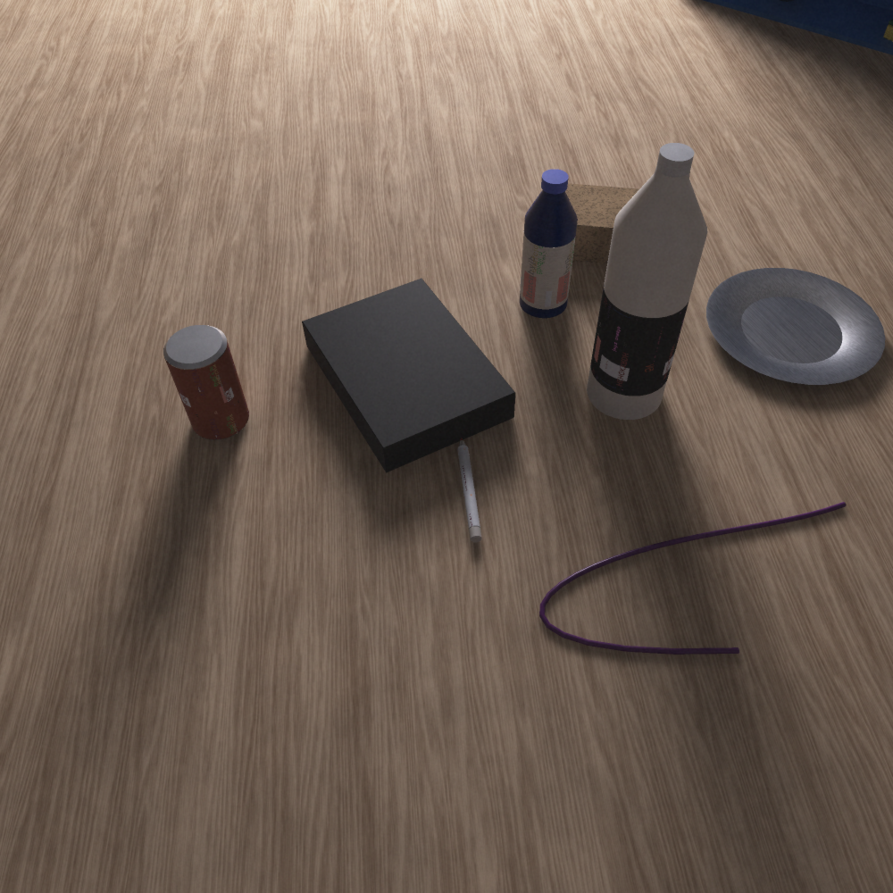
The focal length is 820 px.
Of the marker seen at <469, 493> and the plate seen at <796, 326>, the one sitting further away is the plate.
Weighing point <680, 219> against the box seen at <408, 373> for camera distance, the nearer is point <680, 219>.
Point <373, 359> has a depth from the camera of 95 cm.
